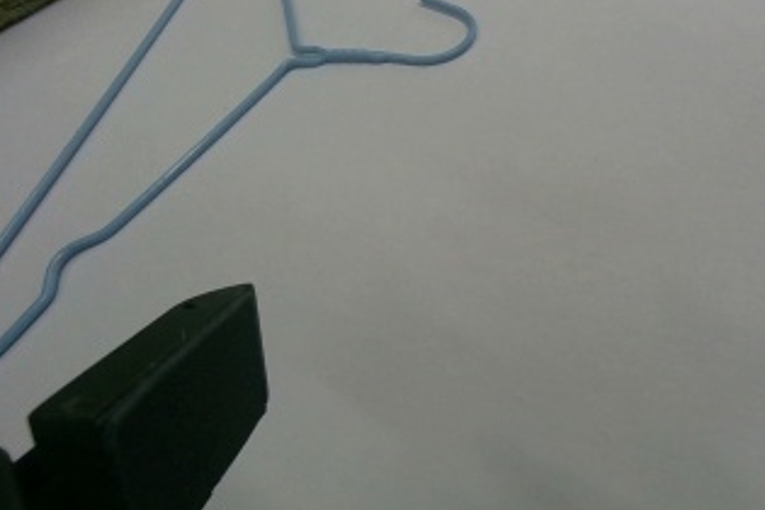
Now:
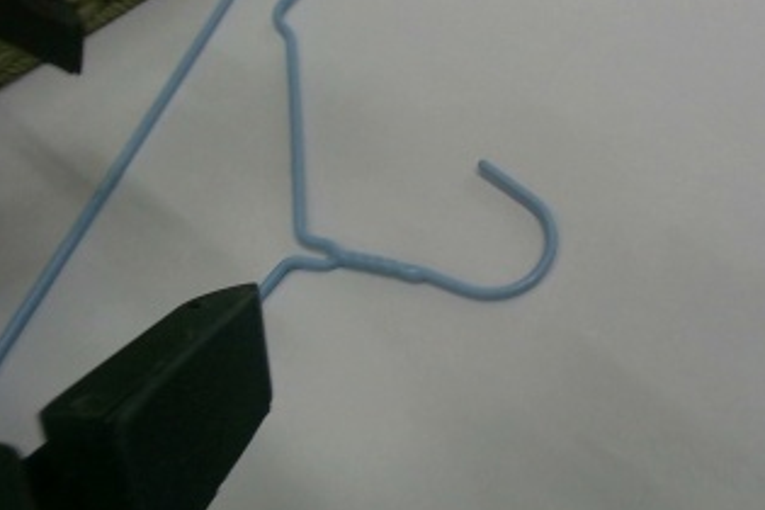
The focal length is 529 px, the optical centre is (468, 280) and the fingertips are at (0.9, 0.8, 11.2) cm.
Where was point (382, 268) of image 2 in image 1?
[356, 56]
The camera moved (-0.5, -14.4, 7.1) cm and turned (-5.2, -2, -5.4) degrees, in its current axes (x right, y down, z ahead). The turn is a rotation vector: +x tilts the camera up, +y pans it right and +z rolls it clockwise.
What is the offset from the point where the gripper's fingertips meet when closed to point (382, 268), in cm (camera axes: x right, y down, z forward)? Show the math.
Match in image 1: (356, 56)
Lens distortion: small
With the camera's turn undone = (356, 56) rotated by (5.2, 2, 5.4) degrees = (395, -11)
Shift in y = -11 − 268 = -279 px
Pixels from centre = -11 − 280 = -291 px
Depth = (focal length × move down − pixels from centre × move ahead) / shift = (529 × (-14.4) − (-291) × 7.1) / (-279) = (-7617.6 − (-2066.1)) / (-279) = -5551.5 / (-279) = 19.9 cm
Right of the camera = (x − centre x) × depth / focal length = (382 − 468) × 19.9 / 529 = -3.2 cm
Down from the camera = (y − centre y) × depth / focal length = (268 − 280) × 19.9 / 529 = -0.5 cm
From the fingertips = (right, down, depth) − fingertips = (-3.2, -0.5, 19.9) − (0.9, 0.8, 11.2) = (-4.1, -1.3, 8.7) cm
Is that point where the fingertips would close? no
